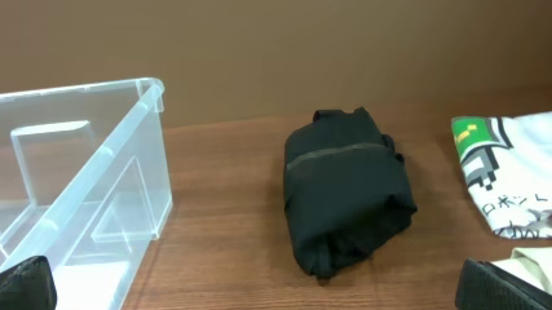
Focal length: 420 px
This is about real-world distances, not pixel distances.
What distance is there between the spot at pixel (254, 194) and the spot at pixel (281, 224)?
approximately 6.2 centimetres
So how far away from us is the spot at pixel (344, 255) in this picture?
approximately 33.3 centimetres
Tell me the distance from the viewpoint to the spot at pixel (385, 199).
approximately 32.0 centimetres
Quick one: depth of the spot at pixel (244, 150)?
approximately 55.1 centimetres
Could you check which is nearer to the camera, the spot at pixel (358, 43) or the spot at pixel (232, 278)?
the spot at pixel (232, 278)
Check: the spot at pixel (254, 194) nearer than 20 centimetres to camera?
no
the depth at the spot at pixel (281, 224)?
approximately 40.9 centimetres
